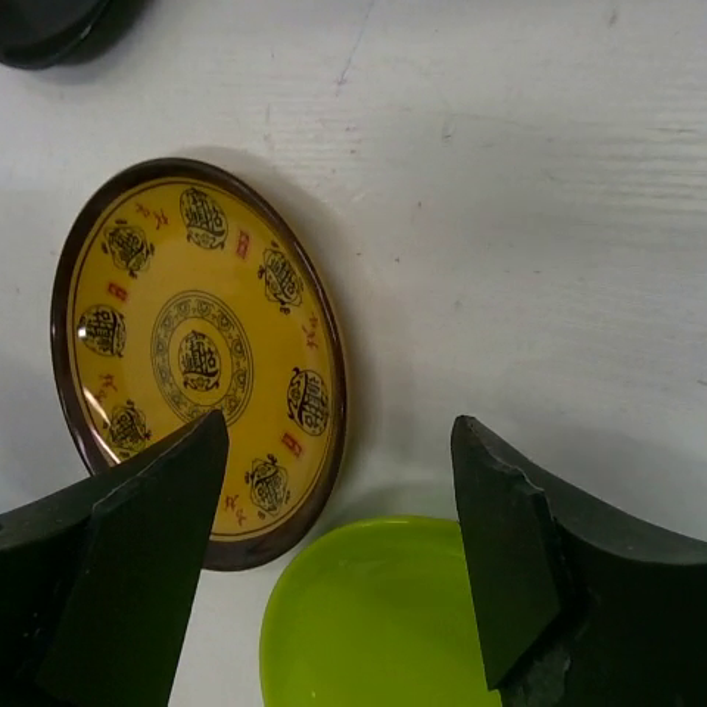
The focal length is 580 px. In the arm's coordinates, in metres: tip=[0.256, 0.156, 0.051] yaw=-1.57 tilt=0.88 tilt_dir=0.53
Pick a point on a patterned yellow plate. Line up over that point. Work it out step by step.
Patterned yellow plate: at (190, 308)
Going straight down, the gripper lands at: (407, 398)
Error right in the image ≈ -0.091 m
Error up in the image ≈ 0.025 m
Image right, in the arm's axes = (cos(yaw), sin(yaw)) = (cos(-1.57), sin(-1.57)) = (0.001, -1.000)
Image up, in the arm's axes = (-sin(yaw), cos(yaw)) = (1.000, 0.001)
Move = error right * image right + error up * image up = -0.091 * (0.001, -1.000) + 0.025 * (1.000, 0.001) = (0.025, 0.091) m
Target = tip + move = (0.256, 0.156) + (0.025, 0.091) = (0.281, 0.247) m
Distance to move = sqrt(0.025^2 + 0.091^2) = 0.094 m
Lined up already (within 0.02 m)? 0.094 >= 0.02, so no
